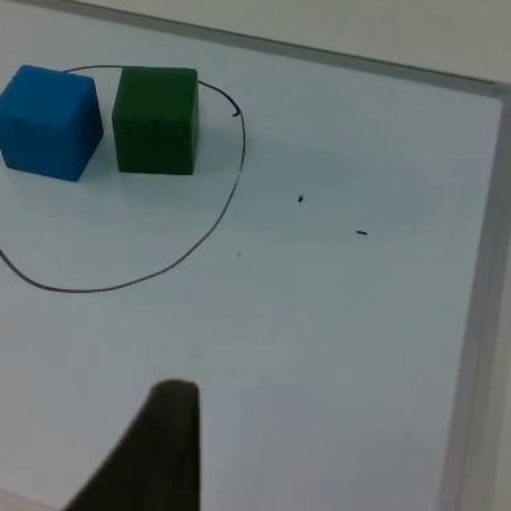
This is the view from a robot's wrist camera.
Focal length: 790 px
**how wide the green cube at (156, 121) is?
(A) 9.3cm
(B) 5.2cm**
B

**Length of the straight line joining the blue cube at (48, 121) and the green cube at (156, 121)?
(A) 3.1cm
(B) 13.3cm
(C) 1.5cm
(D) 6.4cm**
D

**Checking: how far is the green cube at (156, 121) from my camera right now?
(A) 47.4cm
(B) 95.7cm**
A

